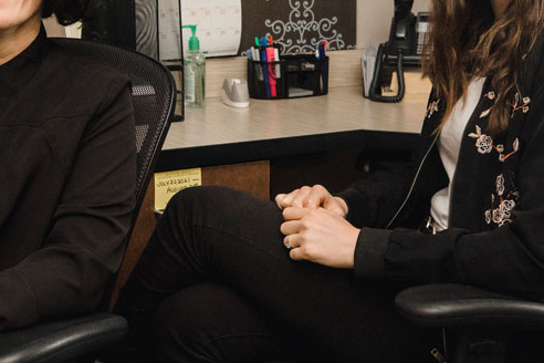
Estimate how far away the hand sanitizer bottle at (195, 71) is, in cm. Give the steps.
Endpoints: (194, 25), (195, 107)
Real span ≈ 20.5 cm
Span in pixels = √((195 - 194)² + (107 - 25)²) = 82 px
Focal length ≈ 950 px
Distance = focal length × real span / span in pixels = 950 × 20.5 / 82 = 237.5 cm
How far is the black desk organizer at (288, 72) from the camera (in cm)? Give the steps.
Endpoints: (247, 72), (328, 72)
Real span ≈ 21.2 cm
Span in pixels = 328 - 247 = 81 px
Distance = focal length × real span / span in pixels = 950 × 21.2 / 81 = 248.6 cm
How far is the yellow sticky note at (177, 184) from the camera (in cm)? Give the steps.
Endpoints: (153, 183), (201, 183)
Real span ≈ 9.3 cm
Span in pixels = 201 - 153 = 48 px
Distance = focal length × real span / span in pixels = 950 × 9.3 / 48 = 184.1 cm
